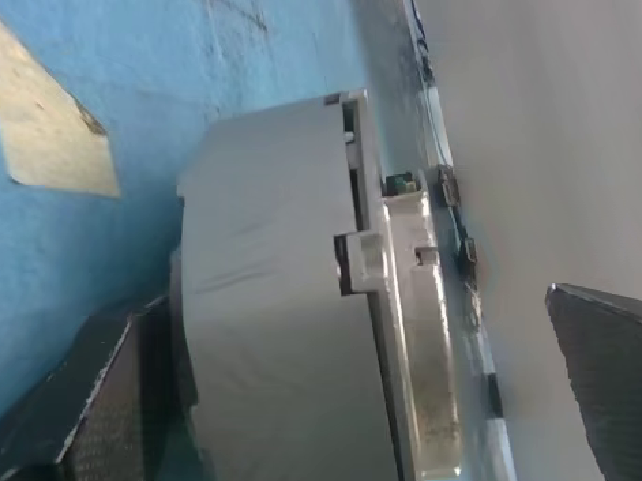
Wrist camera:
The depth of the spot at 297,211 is 8cm.
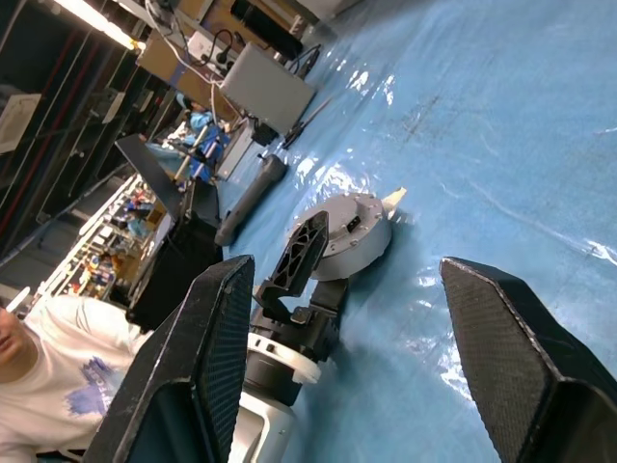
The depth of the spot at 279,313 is 28cm.
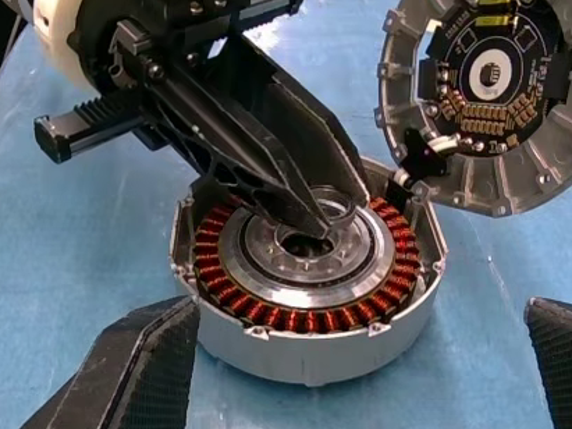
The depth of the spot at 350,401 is 18cm.
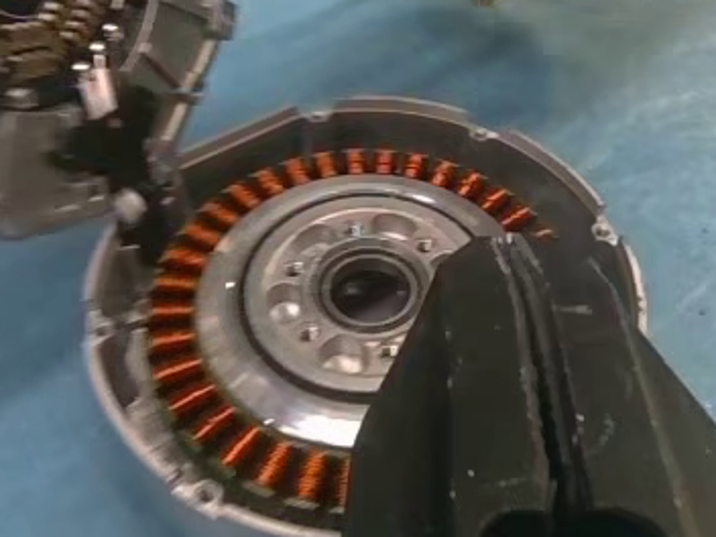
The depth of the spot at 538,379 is 7cm.
